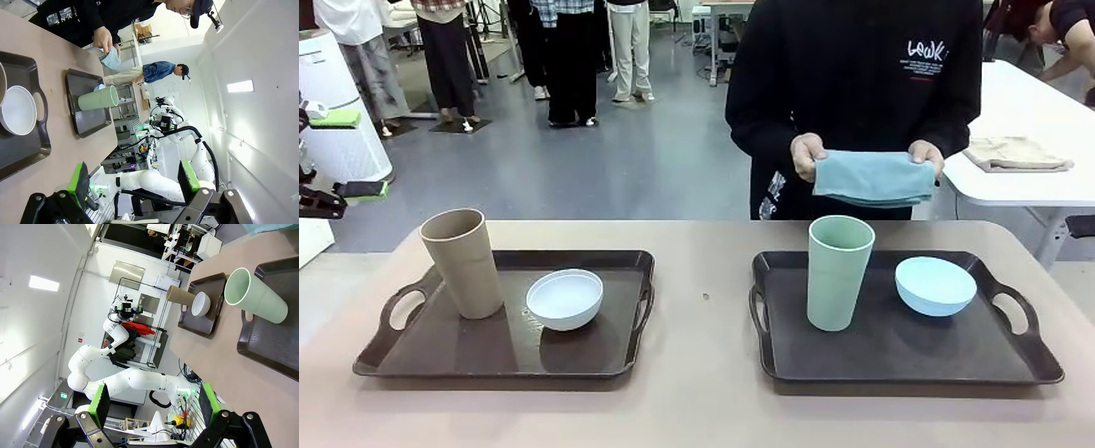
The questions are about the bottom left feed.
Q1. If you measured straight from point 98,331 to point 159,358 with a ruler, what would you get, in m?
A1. 1.69 m.

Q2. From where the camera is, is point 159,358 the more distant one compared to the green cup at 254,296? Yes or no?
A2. Yes.

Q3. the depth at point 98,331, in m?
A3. 4.14 m.

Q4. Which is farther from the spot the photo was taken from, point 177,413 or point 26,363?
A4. Point 26,363.

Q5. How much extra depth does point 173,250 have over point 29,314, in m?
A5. 0.65 m.

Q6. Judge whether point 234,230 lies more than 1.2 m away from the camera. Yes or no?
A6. Yes.

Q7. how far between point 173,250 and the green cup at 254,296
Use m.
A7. 3.02 m.

